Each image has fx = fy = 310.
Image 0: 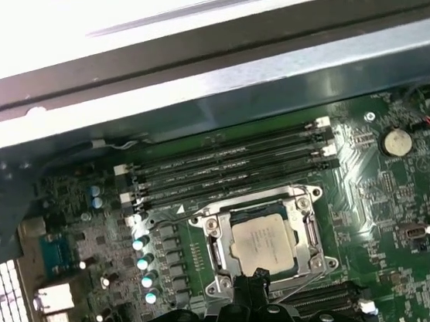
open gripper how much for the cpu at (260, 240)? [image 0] 4.7 centimetres
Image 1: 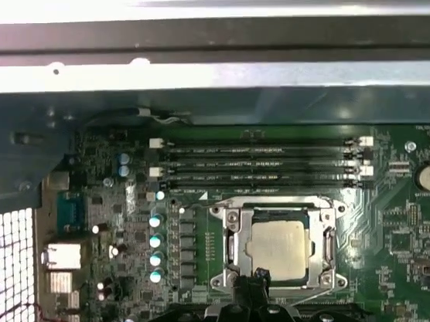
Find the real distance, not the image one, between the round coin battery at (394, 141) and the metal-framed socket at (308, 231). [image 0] 9.3 centimetres
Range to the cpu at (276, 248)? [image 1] 22.4 centimetres
